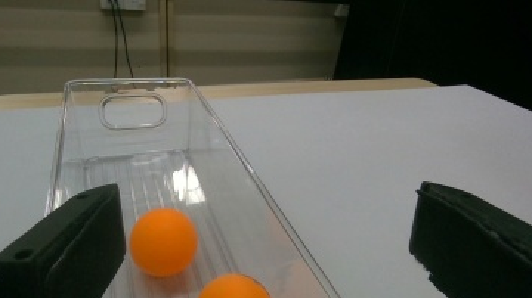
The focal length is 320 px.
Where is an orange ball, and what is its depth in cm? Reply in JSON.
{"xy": [161, 239], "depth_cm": 17.9}
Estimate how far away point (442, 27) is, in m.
1.094
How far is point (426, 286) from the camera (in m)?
0.217
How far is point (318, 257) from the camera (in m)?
0.228
